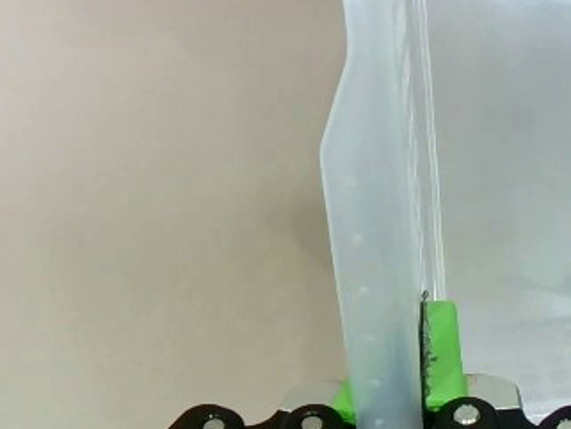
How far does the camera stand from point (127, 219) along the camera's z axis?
0.24m

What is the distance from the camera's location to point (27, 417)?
1.007ft

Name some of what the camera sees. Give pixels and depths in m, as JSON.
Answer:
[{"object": "basket", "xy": [376, 164], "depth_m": 0.110}]

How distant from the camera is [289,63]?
0.660 ft

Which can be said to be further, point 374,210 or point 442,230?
point 442,230

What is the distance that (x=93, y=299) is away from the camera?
0.857 feet

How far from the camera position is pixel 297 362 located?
9.76 inches

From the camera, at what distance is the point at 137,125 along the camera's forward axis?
0.22m

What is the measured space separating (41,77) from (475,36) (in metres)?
0.16

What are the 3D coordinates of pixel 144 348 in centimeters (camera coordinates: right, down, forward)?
(-6.0, 5.6, 26.4)

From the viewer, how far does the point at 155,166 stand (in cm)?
22.9

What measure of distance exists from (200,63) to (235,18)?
20 millimetres

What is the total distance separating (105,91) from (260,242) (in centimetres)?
7.7

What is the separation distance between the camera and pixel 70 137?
0.23m

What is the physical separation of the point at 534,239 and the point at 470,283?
2.8 centimetres

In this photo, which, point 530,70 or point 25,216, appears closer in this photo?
point 530,70

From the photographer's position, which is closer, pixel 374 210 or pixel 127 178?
pixel 374 210

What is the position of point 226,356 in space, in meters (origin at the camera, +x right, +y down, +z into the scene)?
(-0.024, 0.057, 0.255)
